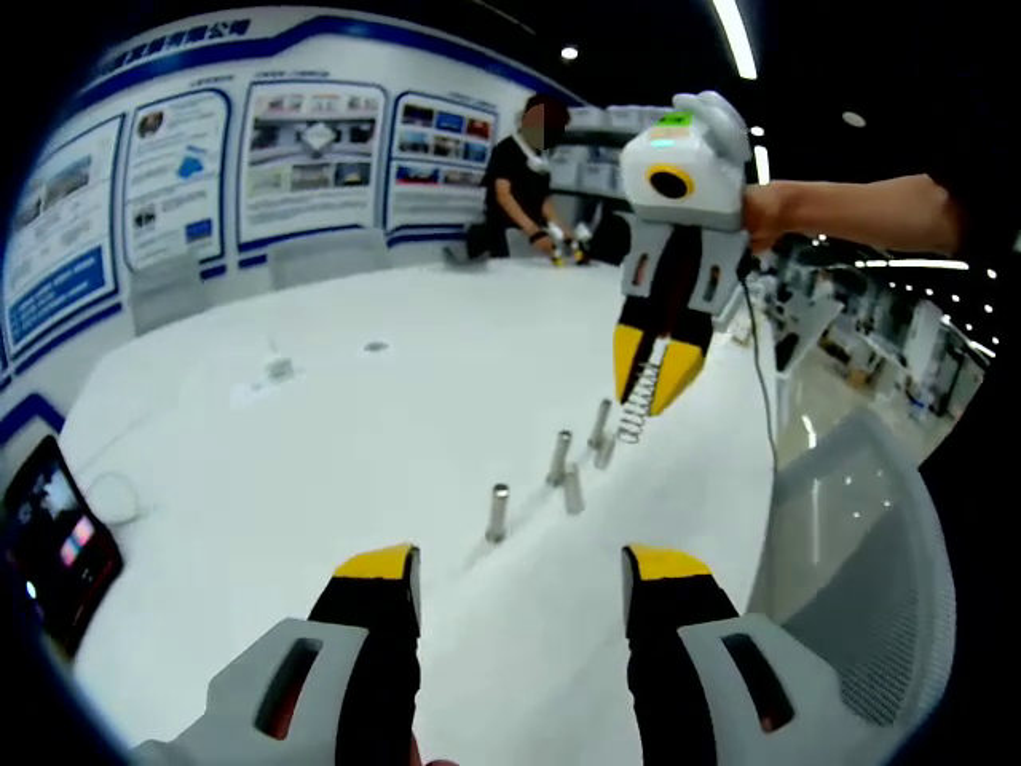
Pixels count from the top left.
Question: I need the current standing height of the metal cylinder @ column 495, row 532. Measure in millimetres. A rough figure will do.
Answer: In this pose, the height of the metal cylinder @ column 495, row 532 is 58 mm.

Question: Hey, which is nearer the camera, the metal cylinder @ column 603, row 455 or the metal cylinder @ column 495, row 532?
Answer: Of the metal cylinder @ column 603, row 455 and the metal cylinder @ column 495, row 532, the one in front from the camera's view is the metal cylinder @ column 495, row 532.

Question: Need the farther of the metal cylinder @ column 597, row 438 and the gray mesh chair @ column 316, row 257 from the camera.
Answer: Of the metal cylinder @ column 597, row 438 and the gray mesh chair @ column 316, row 257, the one with the larger depth is the gray mesh chair.

